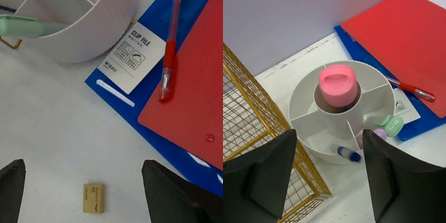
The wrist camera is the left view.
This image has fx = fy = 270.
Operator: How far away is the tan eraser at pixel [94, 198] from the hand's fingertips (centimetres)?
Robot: About 16.3 centimetres straight-line.
